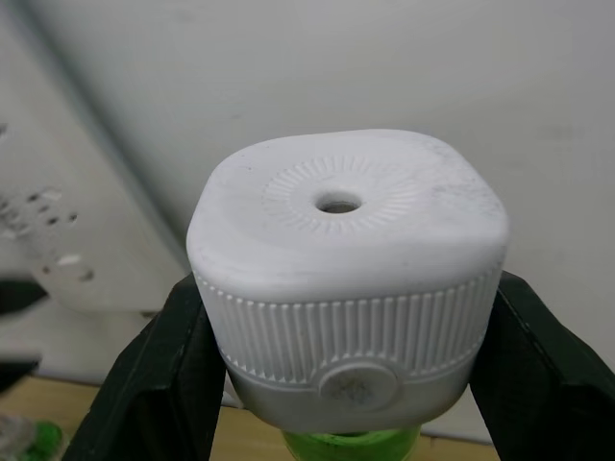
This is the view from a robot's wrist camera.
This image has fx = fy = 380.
what's the real distance the point at (415, 361) to the point at (280, 385)

0.9 inches

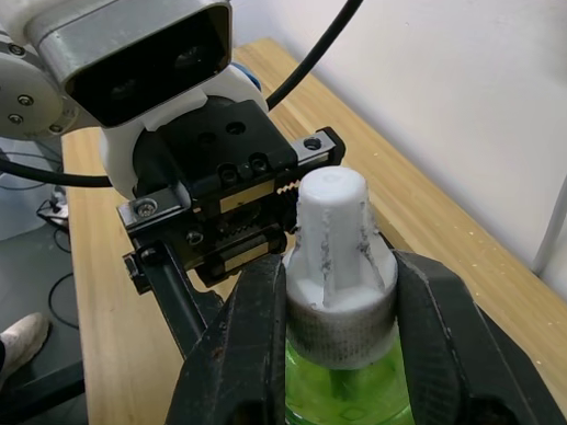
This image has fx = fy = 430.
what's the real distance the point at (326, 299) to the point at (219, 153)

2.7 inches

